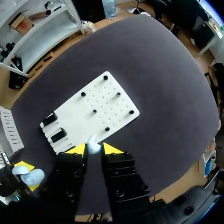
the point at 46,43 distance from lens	952 millimeters
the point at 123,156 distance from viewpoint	85 millimeters
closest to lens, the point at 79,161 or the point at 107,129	the point at 79,161
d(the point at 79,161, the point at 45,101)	308 millimeters
